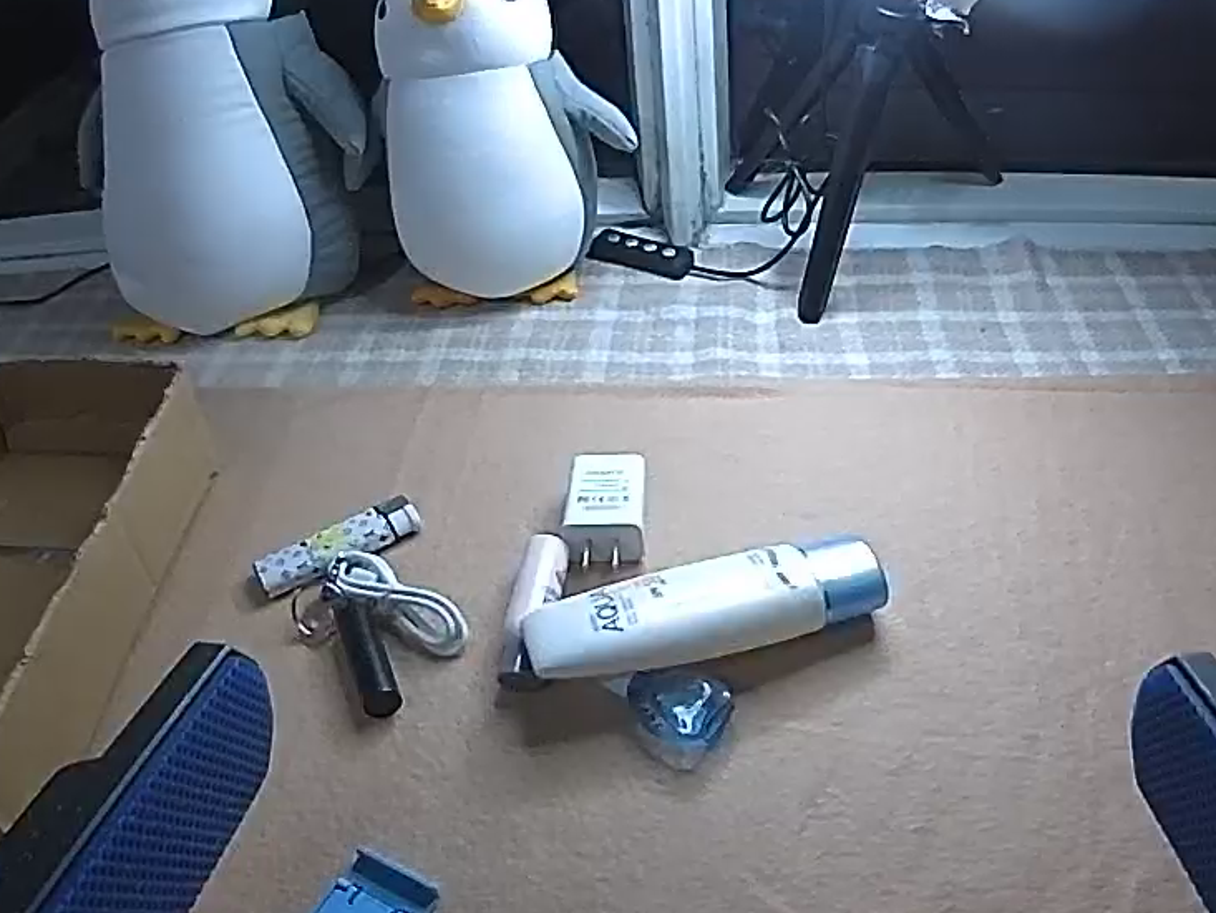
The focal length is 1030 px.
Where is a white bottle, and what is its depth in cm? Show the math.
Pixel: (770, 595)
Edges: (525, 652), (882, 568)
Size in pixels = √((882 − 525)² + (652 − 568)²) = 367 px
Real size ≈ 14.5 cm
Depth = focal length × real size / size in pixels = 1030 × 14.5 / 367 = 40.7 cm
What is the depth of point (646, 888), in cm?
32.1
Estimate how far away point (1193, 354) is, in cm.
55.8
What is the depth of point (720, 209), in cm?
68.6
